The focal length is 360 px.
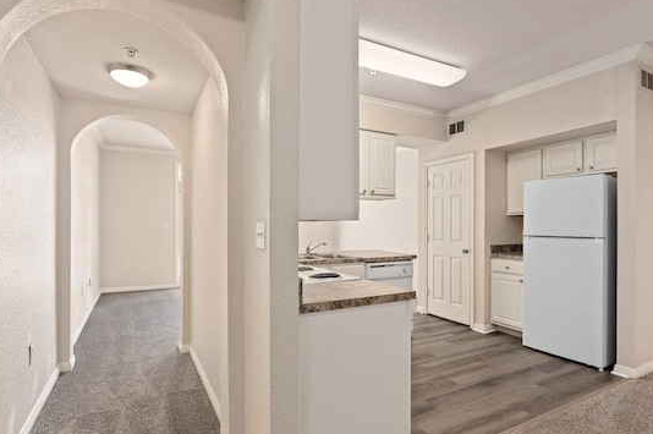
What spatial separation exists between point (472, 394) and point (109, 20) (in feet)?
10.9

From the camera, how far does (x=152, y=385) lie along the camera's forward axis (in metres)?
2.78

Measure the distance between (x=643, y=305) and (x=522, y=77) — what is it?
225 cm

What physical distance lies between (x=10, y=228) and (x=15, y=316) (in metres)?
0.49

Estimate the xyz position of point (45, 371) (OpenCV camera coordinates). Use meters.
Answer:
(-2.03, 1.12, 2.61)

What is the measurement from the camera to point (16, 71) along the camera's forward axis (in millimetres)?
2078

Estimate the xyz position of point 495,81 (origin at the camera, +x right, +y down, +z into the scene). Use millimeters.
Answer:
(1670, -1330, 3480)

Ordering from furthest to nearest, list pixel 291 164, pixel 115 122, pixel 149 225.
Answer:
pixel 149 225, pixel 115 122, pixel 291 164

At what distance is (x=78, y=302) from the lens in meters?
3.98

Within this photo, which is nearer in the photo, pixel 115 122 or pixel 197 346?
pixel 197 346

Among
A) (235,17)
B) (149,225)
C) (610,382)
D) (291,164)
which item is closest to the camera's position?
(291,164)

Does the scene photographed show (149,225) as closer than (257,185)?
No

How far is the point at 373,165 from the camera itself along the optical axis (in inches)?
158

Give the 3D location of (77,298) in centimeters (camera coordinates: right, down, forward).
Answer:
(-269, 89, 391)

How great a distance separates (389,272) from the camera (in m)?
3.88

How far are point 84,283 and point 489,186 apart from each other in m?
5.05

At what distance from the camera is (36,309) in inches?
93.4

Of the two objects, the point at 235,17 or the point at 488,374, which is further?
the point at 488,374

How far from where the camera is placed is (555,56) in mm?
2971

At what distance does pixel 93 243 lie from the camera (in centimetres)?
539

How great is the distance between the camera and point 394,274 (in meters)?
3.91

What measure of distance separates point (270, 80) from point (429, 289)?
3920 millimetres

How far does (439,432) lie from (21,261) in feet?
8.68
